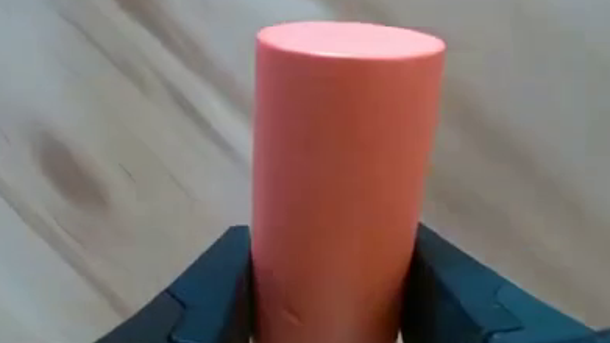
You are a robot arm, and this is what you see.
**What depth does the camera see the surface at <451, 111> at? Use a full sentence.**
The estimated depth of the surface at <451, 111> from the camera is 0.160 m.

**Now determine: the surface at <139, 28> or the short red-orange cylinder block seen at <344, 195>, which is farther from the camera? Use a full sentence.**
Between the surface at <139, 28> and the short red-orange cylinder block seen at <344, 195>, the greater distance from the camera belongs to the surface at <139, 28>.

**What's the distance from my viewpoint to the surface at <414, 162>? Use a full sentence.**
The surface at <414, 162> appears at a camera distance of 0.080 m.

**Farther one, the surface at <549, 281> or the surface at <164, 248>? Use a full sentence.**
Of the surface at <549, 281> and the surface at <164, 248>, the more distant from the viewpoint is the surface at <164, 248>.

